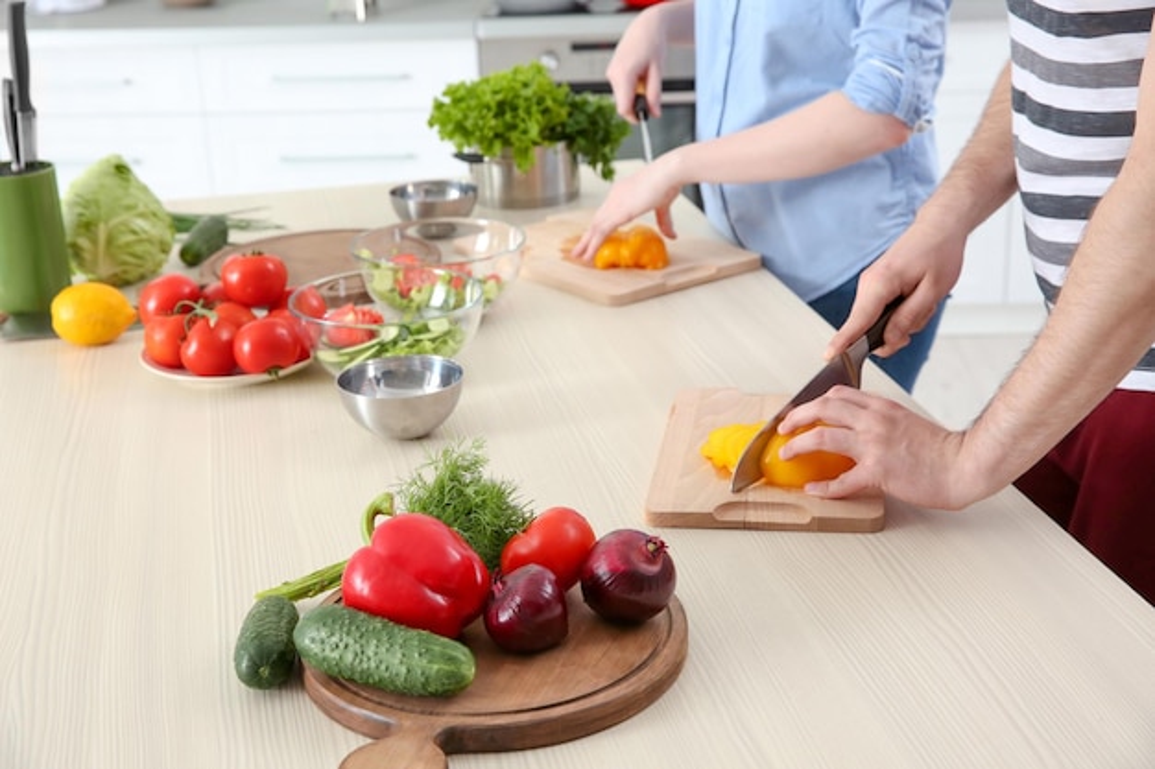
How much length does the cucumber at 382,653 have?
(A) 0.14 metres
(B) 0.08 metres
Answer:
A
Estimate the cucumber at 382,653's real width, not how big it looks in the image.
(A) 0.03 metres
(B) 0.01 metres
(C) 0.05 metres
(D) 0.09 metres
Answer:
C
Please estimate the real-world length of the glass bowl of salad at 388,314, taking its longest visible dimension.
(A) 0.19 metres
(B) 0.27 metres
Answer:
A
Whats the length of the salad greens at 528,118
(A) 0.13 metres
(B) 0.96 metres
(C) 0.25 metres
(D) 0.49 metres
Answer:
C
